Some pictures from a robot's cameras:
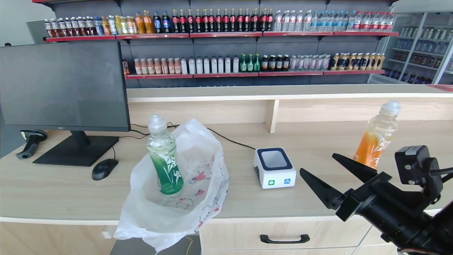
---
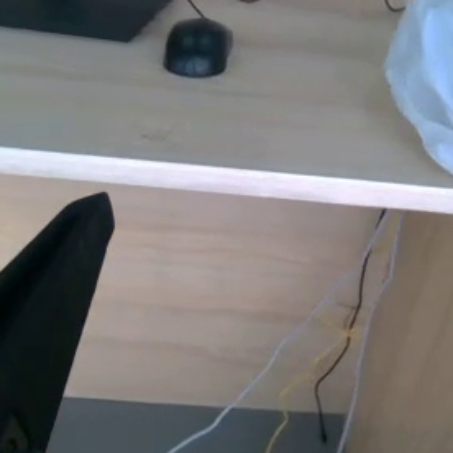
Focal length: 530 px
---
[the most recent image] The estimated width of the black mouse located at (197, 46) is 5 cm.
